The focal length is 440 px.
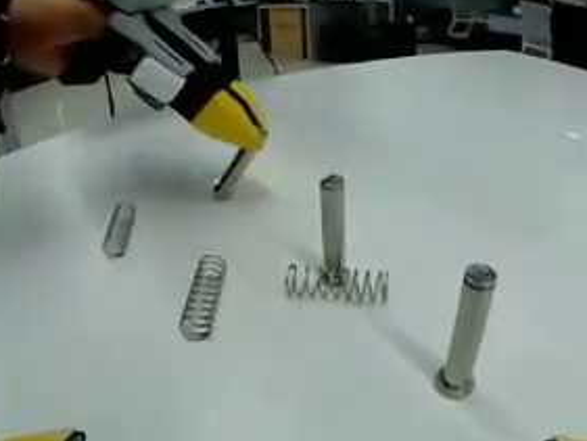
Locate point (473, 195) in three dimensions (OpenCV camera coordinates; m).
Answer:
(0.135, -0.020, 0.314)

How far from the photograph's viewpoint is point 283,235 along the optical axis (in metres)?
0.28

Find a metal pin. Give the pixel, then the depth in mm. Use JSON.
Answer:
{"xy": [230, 172], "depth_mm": 320}

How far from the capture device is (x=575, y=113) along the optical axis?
0.52 meters

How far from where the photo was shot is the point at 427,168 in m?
0.36

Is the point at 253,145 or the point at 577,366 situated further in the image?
the point at 253,145

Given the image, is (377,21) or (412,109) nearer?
(412,109)

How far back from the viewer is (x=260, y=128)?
1.013 feet

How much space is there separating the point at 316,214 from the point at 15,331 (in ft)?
0.68

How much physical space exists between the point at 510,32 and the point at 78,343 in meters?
4.43

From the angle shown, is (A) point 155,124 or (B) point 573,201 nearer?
(B) point 573,201

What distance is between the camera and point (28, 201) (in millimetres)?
370

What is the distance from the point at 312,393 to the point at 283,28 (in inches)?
183.45

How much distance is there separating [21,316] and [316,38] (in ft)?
14.92

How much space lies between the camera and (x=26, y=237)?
1.011 ft

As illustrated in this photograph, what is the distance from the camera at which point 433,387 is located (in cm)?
16.7

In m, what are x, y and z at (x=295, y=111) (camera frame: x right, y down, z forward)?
(0.002, -0.133, 0.530)

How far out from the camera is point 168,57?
25.7 cm
